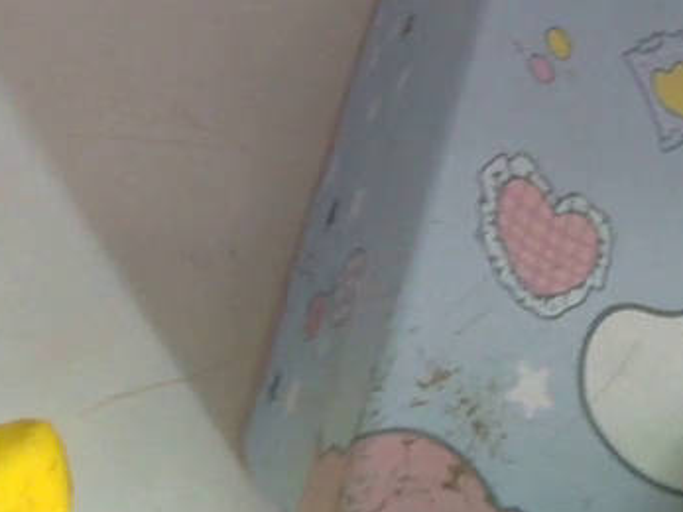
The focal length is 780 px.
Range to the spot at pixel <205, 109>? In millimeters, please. 152
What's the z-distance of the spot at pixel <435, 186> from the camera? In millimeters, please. 88
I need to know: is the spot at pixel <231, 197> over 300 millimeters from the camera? No
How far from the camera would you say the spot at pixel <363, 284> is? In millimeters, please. 102
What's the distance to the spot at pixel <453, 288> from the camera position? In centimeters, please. 8.8
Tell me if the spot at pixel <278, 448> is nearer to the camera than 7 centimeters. No
